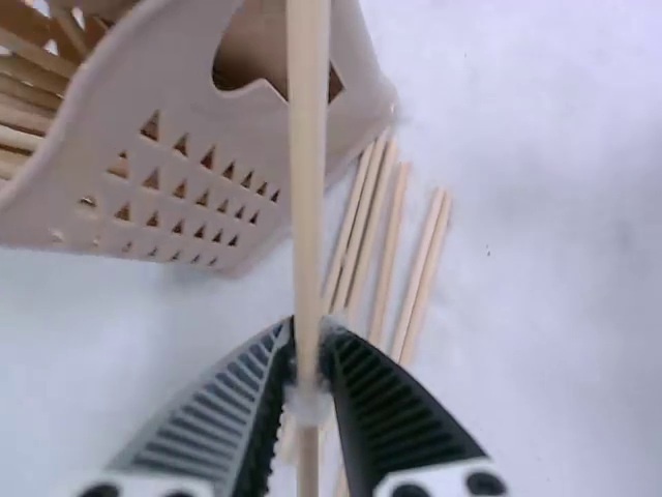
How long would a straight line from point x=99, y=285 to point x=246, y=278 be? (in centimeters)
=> Roughly 10.3 centimeters.
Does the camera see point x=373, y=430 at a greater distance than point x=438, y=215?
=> No.
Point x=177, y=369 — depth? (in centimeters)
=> Roughly 28.1 centimeters.
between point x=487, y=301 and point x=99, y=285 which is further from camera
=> Point x=99, y=285.
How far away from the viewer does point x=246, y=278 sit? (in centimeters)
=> Roughly 27.4 centimeters.
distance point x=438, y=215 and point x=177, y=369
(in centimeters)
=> Roughly 17.7 centimeters.
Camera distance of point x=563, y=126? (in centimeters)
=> Roughly 24.0 centimeters.
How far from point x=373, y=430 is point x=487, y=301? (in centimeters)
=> Roughly 16.4 centimeters.
